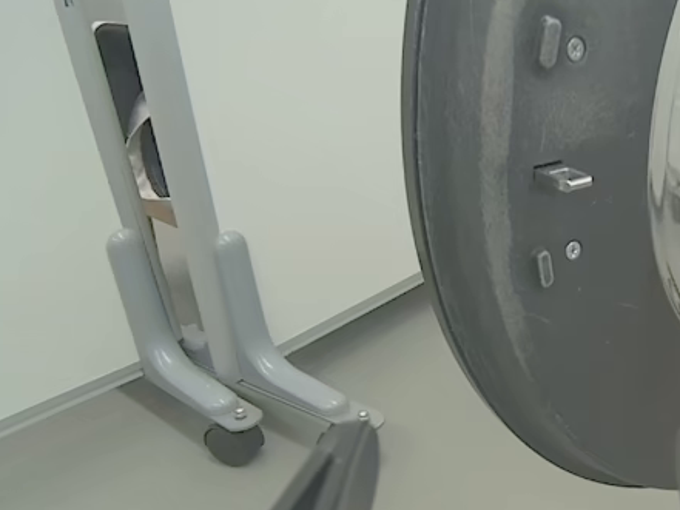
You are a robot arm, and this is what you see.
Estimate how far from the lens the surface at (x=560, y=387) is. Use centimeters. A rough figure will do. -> approximately 29 centimeters
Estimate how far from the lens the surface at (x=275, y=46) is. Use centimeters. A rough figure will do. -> approximately 82 centimeters
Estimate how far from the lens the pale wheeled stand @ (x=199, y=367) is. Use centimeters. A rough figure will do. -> approximately 95 centimeters
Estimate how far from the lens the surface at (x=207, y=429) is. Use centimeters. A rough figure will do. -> approximately 89 centimeters
